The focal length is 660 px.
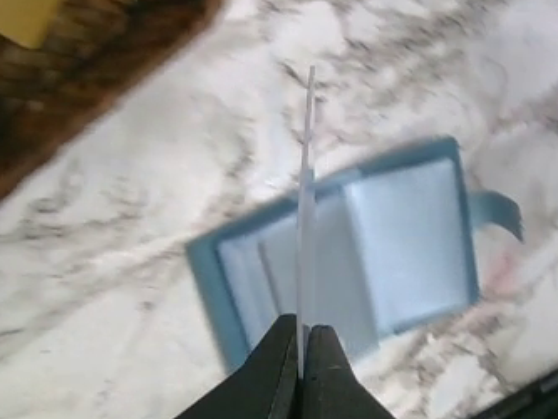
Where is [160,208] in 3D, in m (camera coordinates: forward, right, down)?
(0.290, -0.051, 0.000)

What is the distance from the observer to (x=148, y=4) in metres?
0.251

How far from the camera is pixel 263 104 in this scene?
311 mm

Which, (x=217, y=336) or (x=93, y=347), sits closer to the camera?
(x=93, y=347)

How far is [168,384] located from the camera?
0.306 meters

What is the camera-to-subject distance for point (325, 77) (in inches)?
12.92

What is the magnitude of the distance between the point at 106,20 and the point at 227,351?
0.156 metres

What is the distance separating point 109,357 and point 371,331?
0.453 feet

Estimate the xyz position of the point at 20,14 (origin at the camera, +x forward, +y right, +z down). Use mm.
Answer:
(238, -88, -67)

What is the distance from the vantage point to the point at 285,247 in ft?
1.029

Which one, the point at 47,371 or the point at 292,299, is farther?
the point at 292,299

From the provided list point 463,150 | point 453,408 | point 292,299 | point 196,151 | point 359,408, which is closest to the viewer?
point 359,408

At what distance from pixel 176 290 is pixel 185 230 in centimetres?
2.8

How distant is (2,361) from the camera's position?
0.864ft

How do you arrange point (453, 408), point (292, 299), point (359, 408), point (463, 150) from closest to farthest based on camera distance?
point (359, 408)
point (292, 299)
point (463, 150)
point (453, 408)

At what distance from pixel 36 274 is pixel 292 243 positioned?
11.5 cm

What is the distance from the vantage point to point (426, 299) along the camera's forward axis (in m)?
0.369

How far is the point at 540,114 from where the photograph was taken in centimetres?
42.8

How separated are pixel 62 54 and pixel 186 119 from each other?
57 millimetres

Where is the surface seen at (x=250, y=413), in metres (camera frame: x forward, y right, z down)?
(0.089, -0.004, 0.028)

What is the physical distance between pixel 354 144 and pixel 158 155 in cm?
10.8

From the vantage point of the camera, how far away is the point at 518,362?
461 mm

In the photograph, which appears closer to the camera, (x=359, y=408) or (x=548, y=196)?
(x=359, y=408)
